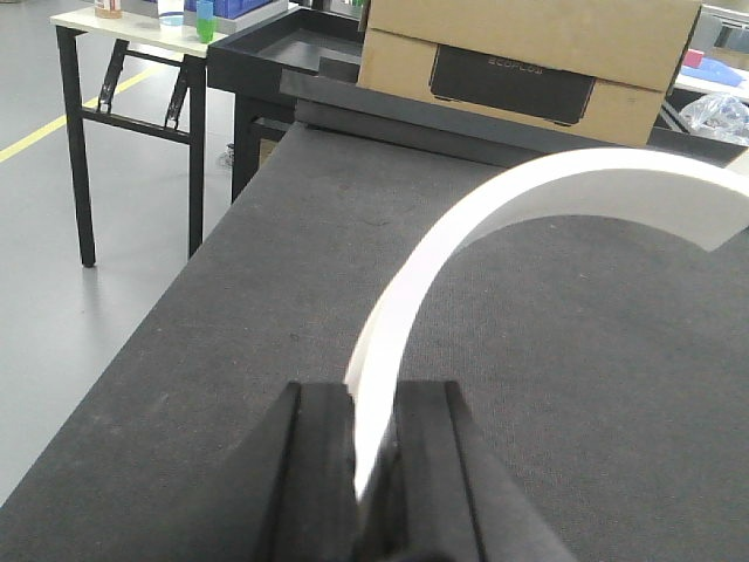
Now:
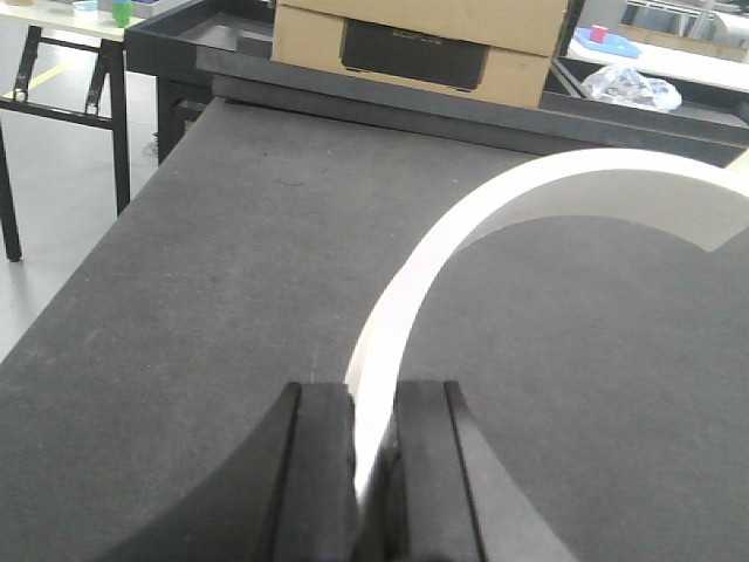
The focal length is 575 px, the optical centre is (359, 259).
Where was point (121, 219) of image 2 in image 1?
[196, 256]
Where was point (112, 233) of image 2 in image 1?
[188, 273]
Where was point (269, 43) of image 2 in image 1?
[354, 67]
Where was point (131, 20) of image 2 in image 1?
[215, 36]
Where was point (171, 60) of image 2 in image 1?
[252, 79]
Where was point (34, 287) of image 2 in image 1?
[107, 296]
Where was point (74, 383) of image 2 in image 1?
[139, 461]
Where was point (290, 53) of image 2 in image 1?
[378, 79]
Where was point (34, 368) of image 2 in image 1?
[98, 438]
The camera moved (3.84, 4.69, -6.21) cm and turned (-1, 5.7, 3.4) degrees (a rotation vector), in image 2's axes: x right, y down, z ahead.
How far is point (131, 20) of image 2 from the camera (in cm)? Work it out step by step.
Match in image 1: (215, 36)
Lens distortion: small
Corrected for the turn = (215, 36) rotated by (1, -5.7, -3.4) degrees = (137, 28)
Parallax in y = 28 − 20 = 8 px, too small to triangulate
Depth ≈ 154.8 cm
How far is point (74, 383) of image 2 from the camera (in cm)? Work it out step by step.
Match in image 1: (139, 461)
Lens distortion: small
Corrected for the turn = (139, 461) rotated by (1, -5.7, -3.4) degrees = (85, 473)
Parallax in y = 473 − 383 = 90 px
Pixels from centre = 473 − 259 = 214 px
Depth = (focal length × move down − pixels from centre × move ahead) / parallax = (575 × 4.69 − 214 × (-6.21)) / 90 = (2696.75 − (-1328.94)) / 90 = 4025.69 / 90 = 44.7 cm
